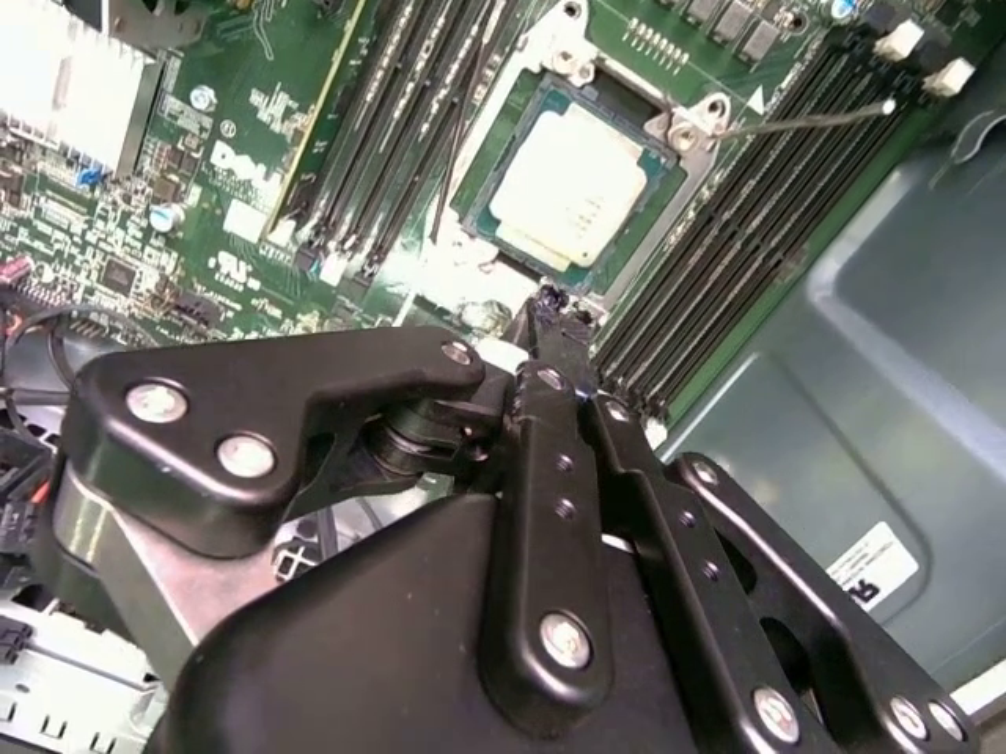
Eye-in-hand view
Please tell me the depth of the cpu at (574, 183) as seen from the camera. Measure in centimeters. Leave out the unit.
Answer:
21
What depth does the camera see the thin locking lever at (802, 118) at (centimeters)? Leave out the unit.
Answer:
20
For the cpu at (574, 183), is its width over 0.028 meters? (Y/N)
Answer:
Y
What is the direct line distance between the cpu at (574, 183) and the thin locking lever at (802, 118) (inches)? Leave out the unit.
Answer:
3
